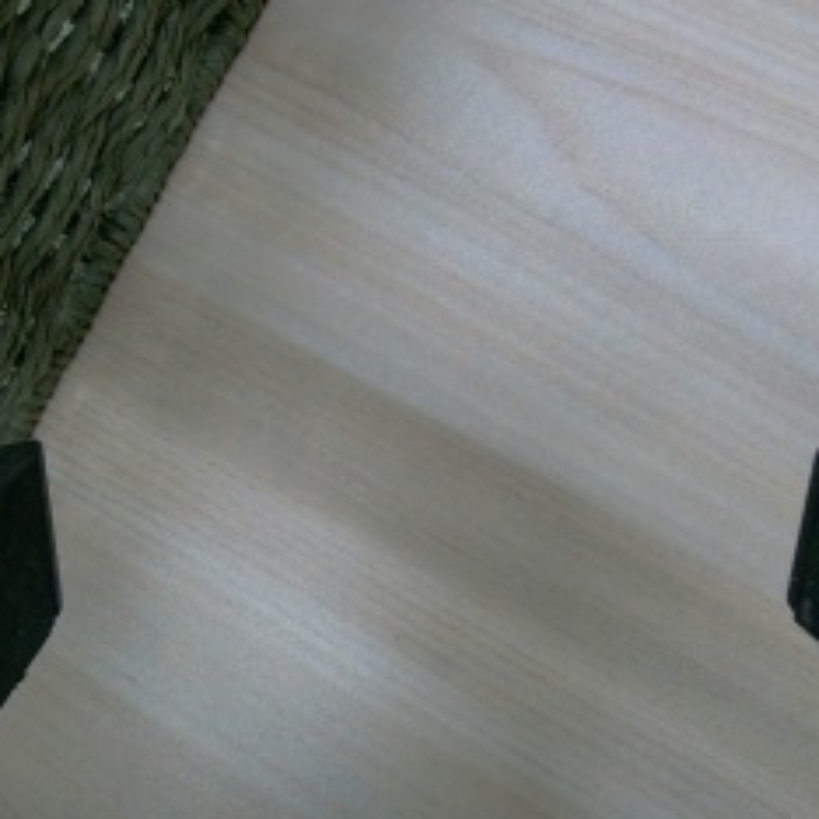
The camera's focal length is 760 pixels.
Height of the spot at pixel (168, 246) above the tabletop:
0.0 centimeters
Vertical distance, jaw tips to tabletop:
4.0 centimeters
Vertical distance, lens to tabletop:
15.3 centimeters
